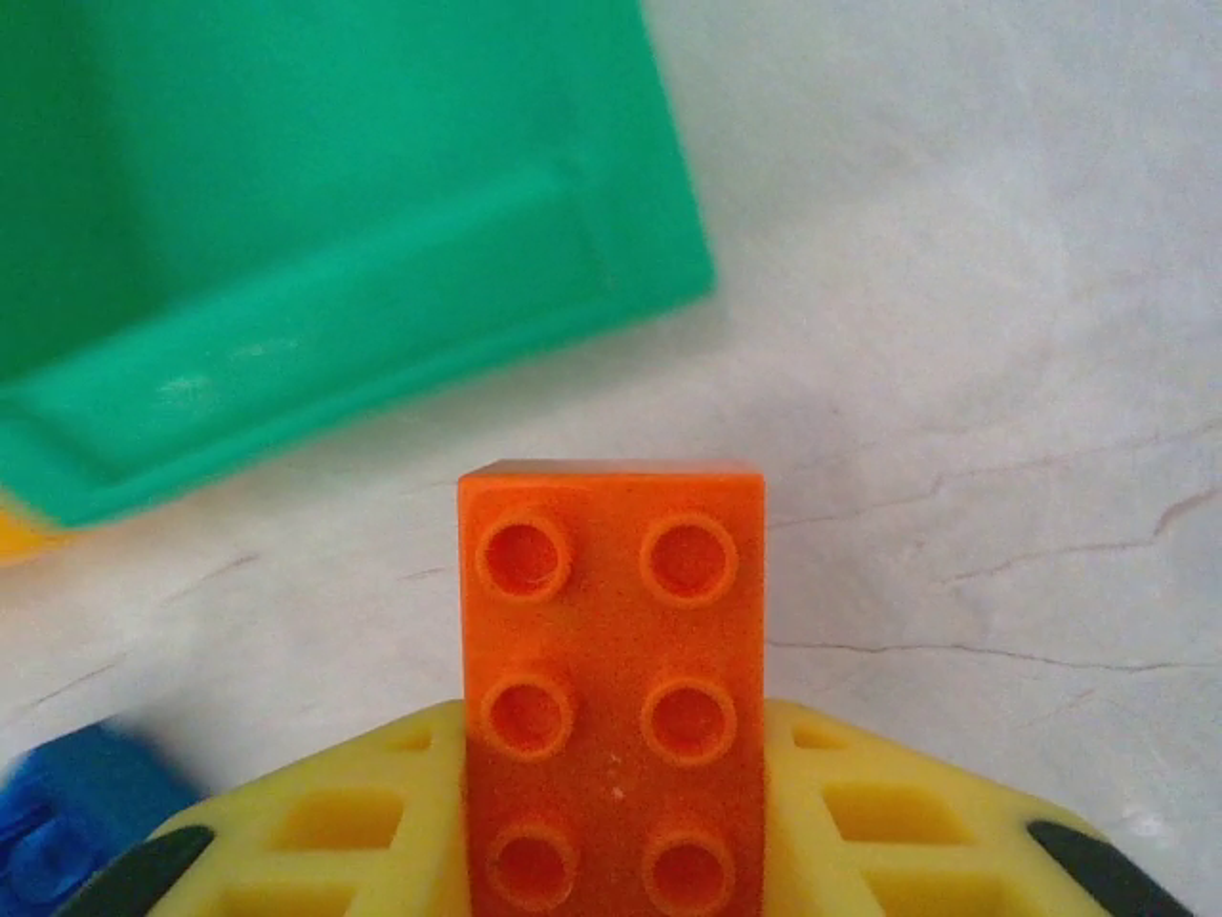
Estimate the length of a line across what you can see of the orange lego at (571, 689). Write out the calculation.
Actual size ~ 2.9 cm
Endpoints: (466, 689), (760, 689)
Size in pixels = 760 - 466 = 294 px
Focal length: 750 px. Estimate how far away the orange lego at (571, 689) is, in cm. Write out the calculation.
Distance from the camera = focal length * actual size / size in pixels = 750 * 2.9 / 294 = 7.4 cm
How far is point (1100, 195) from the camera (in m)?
0.12
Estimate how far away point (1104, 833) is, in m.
0.12
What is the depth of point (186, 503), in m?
0.16
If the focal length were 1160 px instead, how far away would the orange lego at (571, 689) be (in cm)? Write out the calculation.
Distance from the camera = focal length * actual size / size in pixels = 1160 * 2.9 / 294 = 11.4 cm
